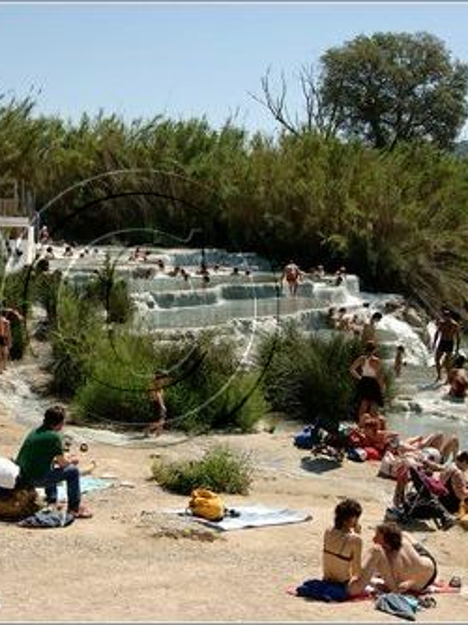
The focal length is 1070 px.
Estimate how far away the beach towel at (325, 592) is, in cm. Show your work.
Edges: (296, 587), (349, 595)
Actual size ≈ 40.3 cm
Size in the image = √((349 - 296)² + (595 - 587)²) = 54 px
Distance from the camera = focal length × actual size / size in the image = 1070 × 40.3 / 54 = 798.5 cm
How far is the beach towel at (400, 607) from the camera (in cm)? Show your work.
Edges: (375, 600), (418, 610)
Actual size ≈ 32.4 cm
Size in the image = √((418 - 375)² + (610 - 600)²) = 44 px
Distance from the camera = focal length × actual size / size in the image = 1070 × 32.4 / 44 = 787.9 cm
